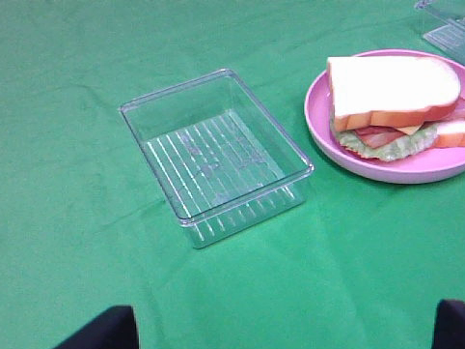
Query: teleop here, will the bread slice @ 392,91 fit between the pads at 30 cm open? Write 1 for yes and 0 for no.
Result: 1
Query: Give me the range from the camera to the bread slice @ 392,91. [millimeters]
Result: ~494 mm
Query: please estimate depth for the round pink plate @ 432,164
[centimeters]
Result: ~49.1 cm
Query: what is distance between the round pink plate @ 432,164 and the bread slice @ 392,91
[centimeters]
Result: ~8.7 cm
